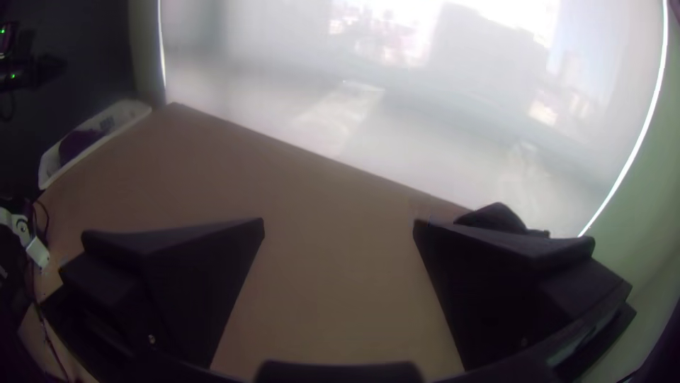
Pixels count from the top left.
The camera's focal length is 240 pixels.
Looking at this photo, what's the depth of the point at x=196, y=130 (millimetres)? 613
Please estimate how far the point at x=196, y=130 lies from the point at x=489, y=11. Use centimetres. 80.3
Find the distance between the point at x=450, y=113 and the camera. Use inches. 20.6
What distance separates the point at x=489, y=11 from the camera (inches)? 14.5
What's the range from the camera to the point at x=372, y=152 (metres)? 0.664
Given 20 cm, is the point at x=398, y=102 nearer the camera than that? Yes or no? No.
